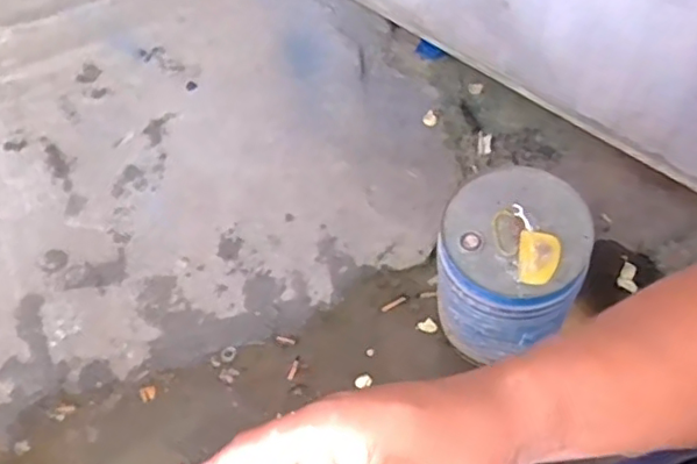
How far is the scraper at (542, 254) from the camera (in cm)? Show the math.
Endpoints: (539, 231), (539, 285)
True span ≈ 9.2 cm
Apparent span = 285 - 231 = 54 px
Focal length ≈ 690 px
Distance = focal length * true span / apparent span = 690 * 9.2 / 54 = 117.6 cm
